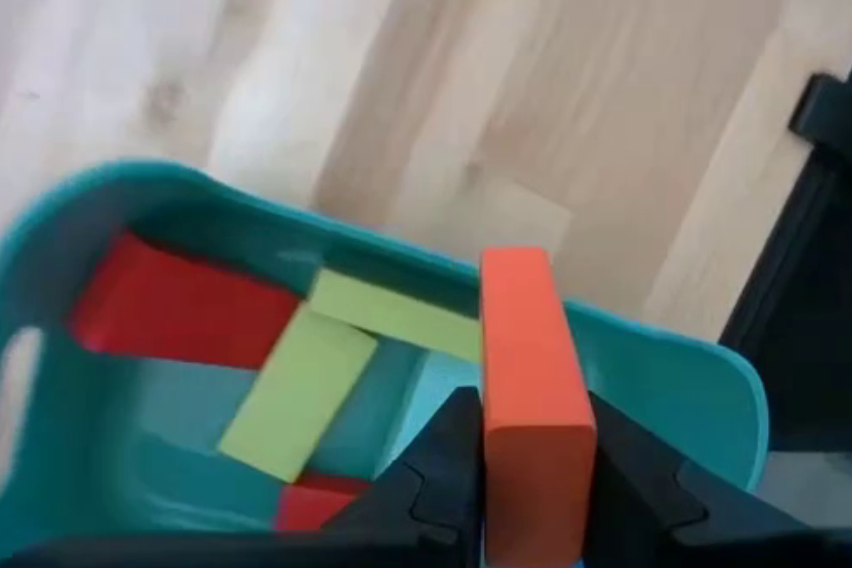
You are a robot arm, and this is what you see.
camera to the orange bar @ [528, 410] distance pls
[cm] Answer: Roughly 7.6 centimeters.
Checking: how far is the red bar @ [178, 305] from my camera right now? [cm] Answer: Roughly 15.9 centimeters.
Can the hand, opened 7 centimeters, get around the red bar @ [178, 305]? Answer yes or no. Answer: Yes.
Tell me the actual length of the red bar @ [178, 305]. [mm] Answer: Roughly 61 millimeters.
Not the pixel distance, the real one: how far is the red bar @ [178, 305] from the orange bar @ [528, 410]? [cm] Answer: Roughly 12.3 centimeters.
